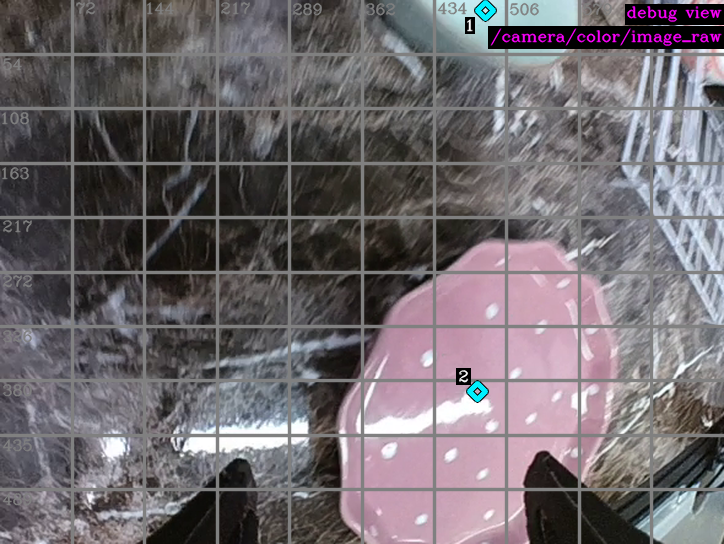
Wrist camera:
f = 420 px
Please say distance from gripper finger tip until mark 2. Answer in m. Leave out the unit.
0.127
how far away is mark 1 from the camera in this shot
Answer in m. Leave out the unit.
0.187
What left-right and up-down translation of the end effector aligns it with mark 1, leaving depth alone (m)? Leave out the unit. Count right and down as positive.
(+0.050, -0.127)
